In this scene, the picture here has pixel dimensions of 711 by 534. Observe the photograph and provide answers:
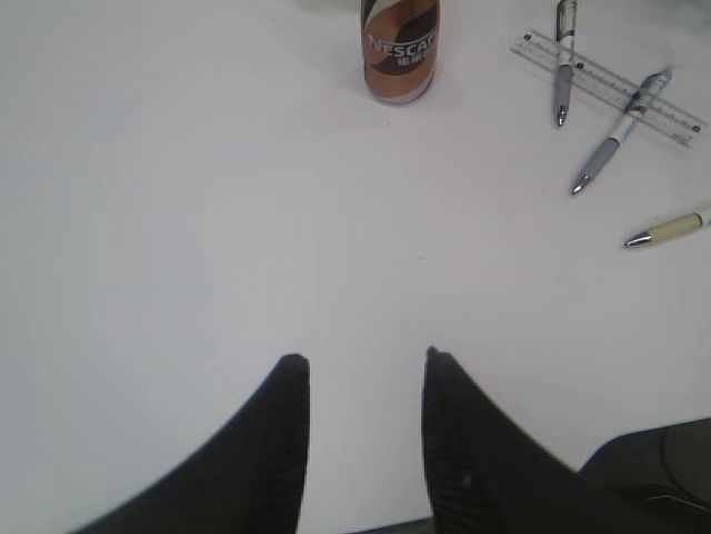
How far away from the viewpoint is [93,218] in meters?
0.427

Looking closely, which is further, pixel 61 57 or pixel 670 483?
pixel 61 57

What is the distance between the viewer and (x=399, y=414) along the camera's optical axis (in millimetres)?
357

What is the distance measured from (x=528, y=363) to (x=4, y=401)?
354 mm

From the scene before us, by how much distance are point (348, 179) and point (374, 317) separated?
4.49 inches

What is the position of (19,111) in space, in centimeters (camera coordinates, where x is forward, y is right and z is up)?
(47.3, -28.9, 11.7)

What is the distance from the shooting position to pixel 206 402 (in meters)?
0.367

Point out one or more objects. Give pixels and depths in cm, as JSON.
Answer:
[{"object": "pens", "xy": [620, 129], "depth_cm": 42.4}, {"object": "coffee bottle", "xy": [400, 51], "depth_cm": 39.6}, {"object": "ruler", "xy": [611, 78], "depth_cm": 45.2}]

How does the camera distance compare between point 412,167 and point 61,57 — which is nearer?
point 412,167

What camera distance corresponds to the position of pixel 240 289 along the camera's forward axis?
1.302ft

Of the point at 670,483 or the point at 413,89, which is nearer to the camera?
the point at 670,483

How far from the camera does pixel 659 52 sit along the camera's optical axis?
460 millimetres

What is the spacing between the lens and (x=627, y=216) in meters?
0.403

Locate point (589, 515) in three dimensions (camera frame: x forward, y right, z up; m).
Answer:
(0.064, 0.027, -0.031)

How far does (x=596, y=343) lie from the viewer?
0.368m

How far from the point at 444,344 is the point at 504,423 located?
28.8cm

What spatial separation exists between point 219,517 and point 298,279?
1.099 feet

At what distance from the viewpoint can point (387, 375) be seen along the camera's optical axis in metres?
0.367
